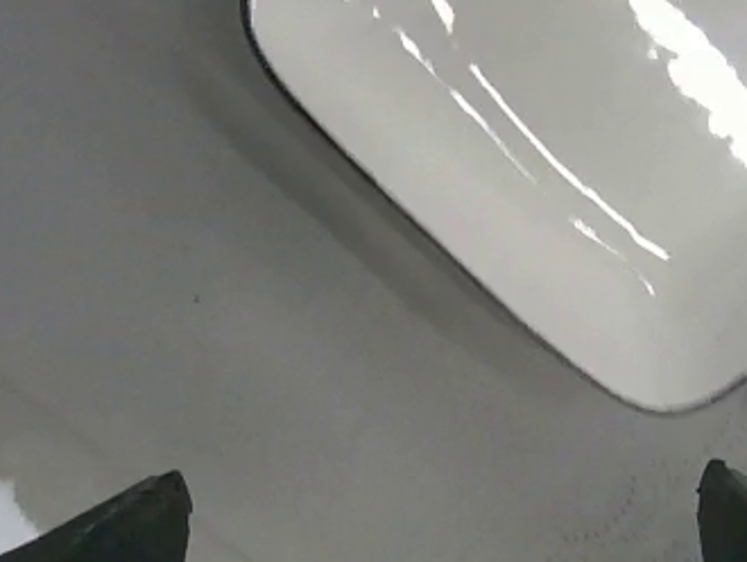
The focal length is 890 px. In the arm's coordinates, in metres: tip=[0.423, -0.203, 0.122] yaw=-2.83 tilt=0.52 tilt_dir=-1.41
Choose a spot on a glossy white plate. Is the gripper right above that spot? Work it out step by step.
Glossy white plate: pixel (666, 75)
Going straight down, the gripper lands at: (415, 316)
Error right in the image ~ 0.061 m
Error up in the image ~ 0.062 m
Image right, in the arm's axes = (cos(yaw), sin(yaw)) = (cos(-2.83), sin(-2.83)) = (-0.952, -0.307)
Image up, in the arm's axes = (-sin(yaw), cos(yaw)) = (0.307, -0.952)
Move = error right * image right + error up * image up = 0.061 * (-0.952, -0.307) + 0.062 * (0.307, -0.952) = (-0.039, -0.078) m
Target = tip + move = (0.423, -0.203) + (-0.039, -0.078) = (0.384, -0.281) m
Length of the move = sqrt((-0.039)**2 + (-0.078)**2) = 0.087 m
Lined up (within 0.02 m)? 0.087 >= 0.02, so no
